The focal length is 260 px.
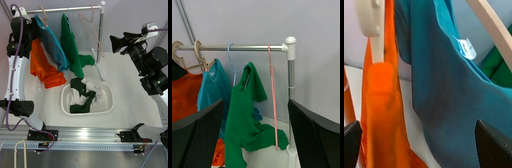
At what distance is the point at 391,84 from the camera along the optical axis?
16.9cm

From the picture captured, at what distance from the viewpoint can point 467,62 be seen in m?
0.24

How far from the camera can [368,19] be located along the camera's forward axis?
0.12 m

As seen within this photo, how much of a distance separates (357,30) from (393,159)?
1.564ft

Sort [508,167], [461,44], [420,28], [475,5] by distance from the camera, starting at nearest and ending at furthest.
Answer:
[508,167]
[475,5]
[461,44]
[420,28]

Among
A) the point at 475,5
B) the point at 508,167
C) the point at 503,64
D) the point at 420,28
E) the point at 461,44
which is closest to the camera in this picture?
the point at 508,167

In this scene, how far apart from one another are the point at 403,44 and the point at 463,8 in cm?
12.2

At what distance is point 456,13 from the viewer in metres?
0.47

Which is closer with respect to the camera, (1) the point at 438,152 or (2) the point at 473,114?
(2) the point at 473,114

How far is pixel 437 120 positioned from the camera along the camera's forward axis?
16.81 inches

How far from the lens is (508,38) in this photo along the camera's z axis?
0.21m

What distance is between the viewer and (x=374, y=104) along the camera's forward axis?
16.0 cm

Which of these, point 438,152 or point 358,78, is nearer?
point 438,152

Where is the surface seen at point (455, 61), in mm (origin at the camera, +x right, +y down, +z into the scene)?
(27, -23, 265)

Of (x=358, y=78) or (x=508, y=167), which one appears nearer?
(x=508, y=167)

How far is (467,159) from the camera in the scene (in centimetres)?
34.6

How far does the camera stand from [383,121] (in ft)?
0.52

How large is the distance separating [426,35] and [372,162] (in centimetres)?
21.9

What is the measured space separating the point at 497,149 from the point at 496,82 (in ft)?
1.28

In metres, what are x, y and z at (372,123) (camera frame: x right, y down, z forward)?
(-0.034, 0.024, 0.156)

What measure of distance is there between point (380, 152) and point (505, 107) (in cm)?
11.1

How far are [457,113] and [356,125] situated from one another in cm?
20.5

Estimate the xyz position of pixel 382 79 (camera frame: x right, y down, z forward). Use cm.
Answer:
(-3.0, -0.3, 16.9)
